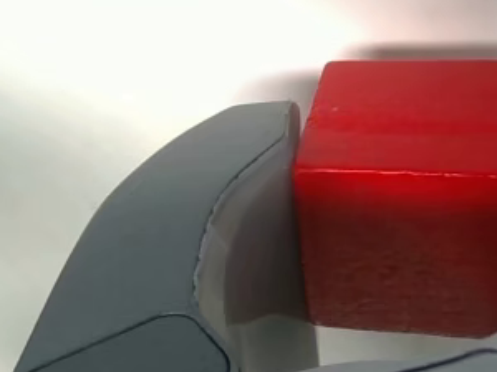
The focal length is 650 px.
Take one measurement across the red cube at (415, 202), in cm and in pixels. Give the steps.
Physical span ≈ 5.3 cm
Opposite edges: (415, 62), (415, 331)
Apparent span = 331 - 62 = 269 px
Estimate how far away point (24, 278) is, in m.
0.23
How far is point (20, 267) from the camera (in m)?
0.23
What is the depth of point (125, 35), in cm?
17.0
